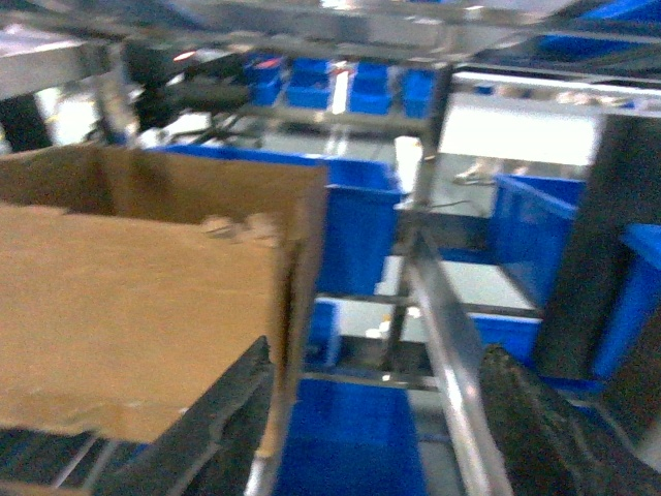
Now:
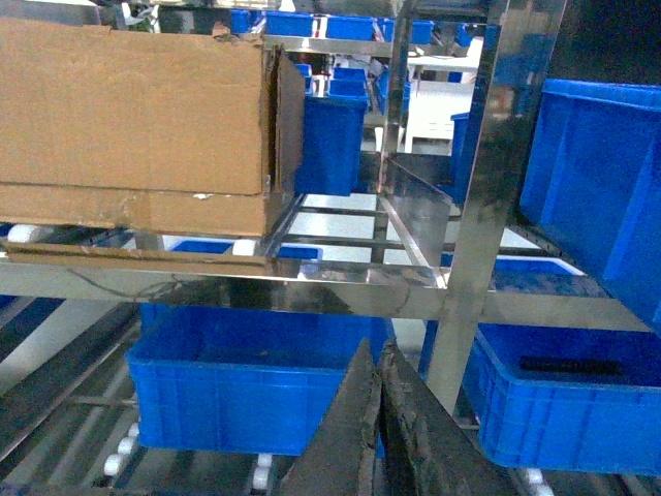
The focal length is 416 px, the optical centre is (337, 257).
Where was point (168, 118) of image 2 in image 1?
[146, 324]
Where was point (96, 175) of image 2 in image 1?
[54, 379]
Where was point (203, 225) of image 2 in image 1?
hidden
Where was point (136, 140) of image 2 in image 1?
[104, 345]
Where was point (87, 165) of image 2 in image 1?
[41, 368]
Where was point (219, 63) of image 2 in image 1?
[215, 263]
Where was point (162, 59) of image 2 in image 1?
[137, 254]
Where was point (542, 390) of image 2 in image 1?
out of view
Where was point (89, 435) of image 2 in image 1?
out of view
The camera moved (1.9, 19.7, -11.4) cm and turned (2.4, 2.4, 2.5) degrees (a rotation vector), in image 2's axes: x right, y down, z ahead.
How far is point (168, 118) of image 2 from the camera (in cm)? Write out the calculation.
Same point in image 1: (146, 324)
Lens distortion: small
Without the rotation = (146, 324) rotated by (-2.4, -2.4, -2.5) degrees = (126, 352)
Shift in y = 352 - 118 = 234 px
Pixels from centre = 352 - 257 = 95 px
Depth = (focal length · move down - pixels from centre · move ahead) / shift = (416 · 19.7 - 95 · (-11.4)) / 234 = (8195.2 - (-1083)) / 234 = 9278.2 / 234 = 39.7 cm
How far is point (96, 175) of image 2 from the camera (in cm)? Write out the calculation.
Same point in image 1: (54, 379)
Lens distortion: small
Without the rotation = (54, 379) rotated by (-2.4, -2.4, -2.5) degrees = (30, 415)
Shift in y = 415 - 175 = 240 px
Pixels from centre = 415 - 257 = 158 px
Depth = (focal length · move down - pixels from centre · move ahead) / shift = (416 · 19.7 - 158 · (-11.4)) / 240 = (8195.2 - (-1801.2)) / 240 = 9996.4 / 240 = 41.7 cm
